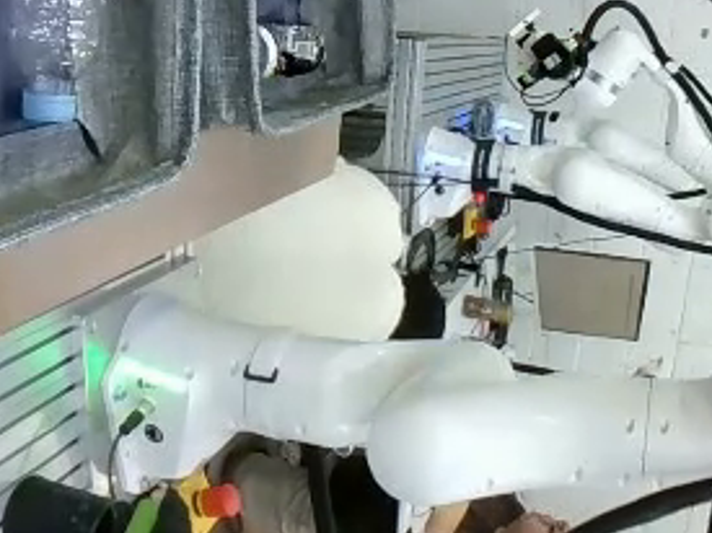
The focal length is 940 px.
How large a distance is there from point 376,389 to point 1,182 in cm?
45.7

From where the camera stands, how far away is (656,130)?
2109 mm

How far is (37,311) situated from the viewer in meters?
0.589

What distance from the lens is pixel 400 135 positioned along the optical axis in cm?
196.0

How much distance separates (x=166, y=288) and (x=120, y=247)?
33.6 centimetres

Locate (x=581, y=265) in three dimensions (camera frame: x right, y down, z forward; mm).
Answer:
(672, -4, 2749)

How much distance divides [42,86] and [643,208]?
5.283 ft

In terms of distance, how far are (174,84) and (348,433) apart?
0.427m

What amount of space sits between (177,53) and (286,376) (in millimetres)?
405

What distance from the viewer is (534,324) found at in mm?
3260

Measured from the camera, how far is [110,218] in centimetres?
65.7

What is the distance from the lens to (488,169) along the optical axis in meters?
1.997

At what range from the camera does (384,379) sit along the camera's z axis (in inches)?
34.88

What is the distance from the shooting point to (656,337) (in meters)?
3.533

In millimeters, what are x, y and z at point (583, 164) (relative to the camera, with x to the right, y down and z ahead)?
(485, -219, 1954)

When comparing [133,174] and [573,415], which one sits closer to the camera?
[133,174]

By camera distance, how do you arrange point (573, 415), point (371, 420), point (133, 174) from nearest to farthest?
point (133, 174)
point (573, 415)
point (371, 420)

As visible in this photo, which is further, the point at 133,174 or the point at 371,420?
the point at 371,420

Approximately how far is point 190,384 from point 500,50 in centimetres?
190.1

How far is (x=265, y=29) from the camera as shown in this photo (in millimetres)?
752

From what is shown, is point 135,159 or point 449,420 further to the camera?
point 449,420

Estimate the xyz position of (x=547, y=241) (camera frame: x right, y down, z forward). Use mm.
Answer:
(596, -77, 2880)

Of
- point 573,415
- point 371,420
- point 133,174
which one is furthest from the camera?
point 371,420
